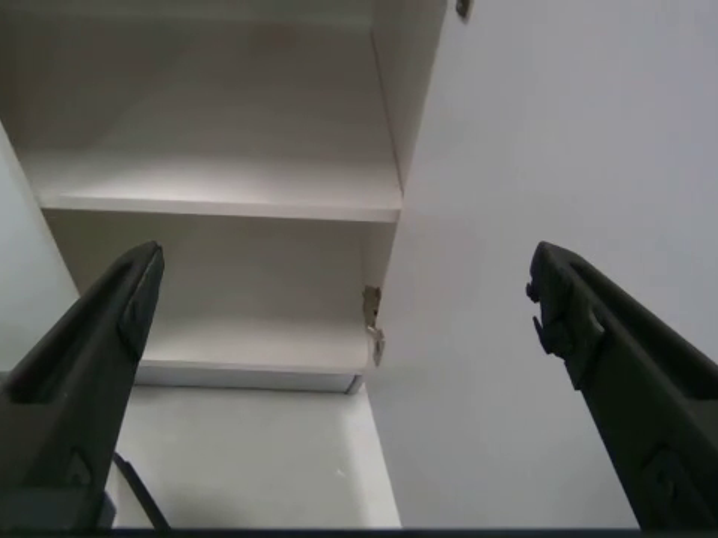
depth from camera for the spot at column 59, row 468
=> Maybe 7.1 cm.
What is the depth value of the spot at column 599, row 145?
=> The camera is 22.1 cm from the spot at column 599, row 145.
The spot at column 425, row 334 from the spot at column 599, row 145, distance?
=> 25.8 cm
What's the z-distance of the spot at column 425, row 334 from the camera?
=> I'd say 44.8 cm.
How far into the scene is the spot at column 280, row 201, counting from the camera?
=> Maybe 48.5 cm.
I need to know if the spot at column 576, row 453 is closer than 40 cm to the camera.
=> Yes
